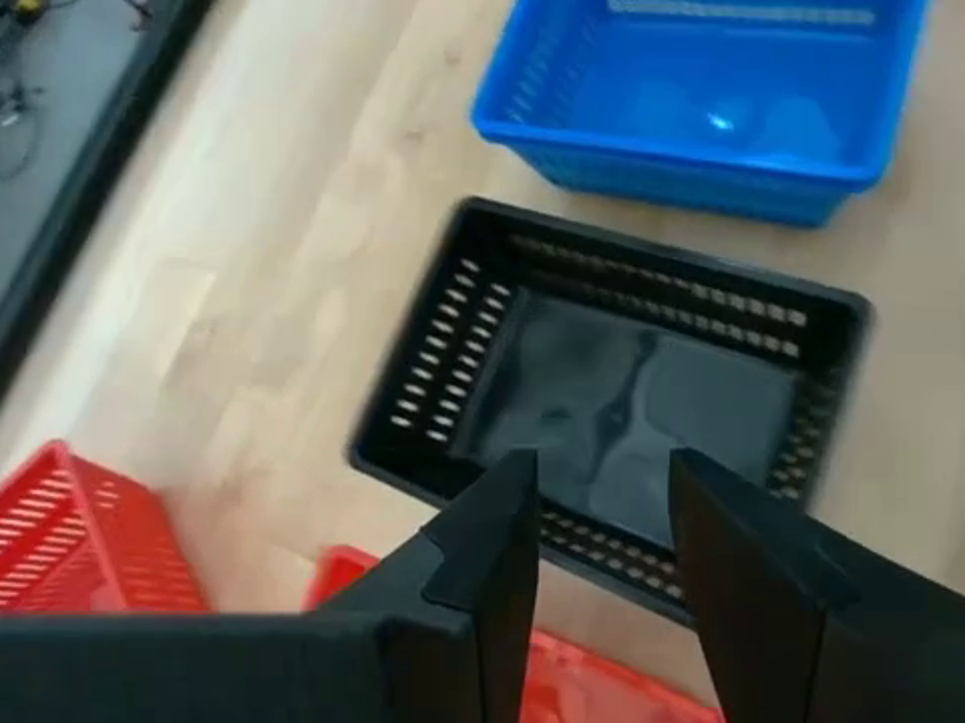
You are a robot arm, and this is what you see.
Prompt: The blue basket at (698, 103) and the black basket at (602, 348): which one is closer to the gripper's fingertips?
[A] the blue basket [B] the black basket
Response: [B]

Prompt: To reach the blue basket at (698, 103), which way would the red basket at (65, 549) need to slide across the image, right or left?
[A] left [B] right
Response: [B]

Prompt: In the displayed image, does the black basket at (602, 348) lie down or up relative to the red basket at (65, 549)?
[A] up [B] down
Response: [A]

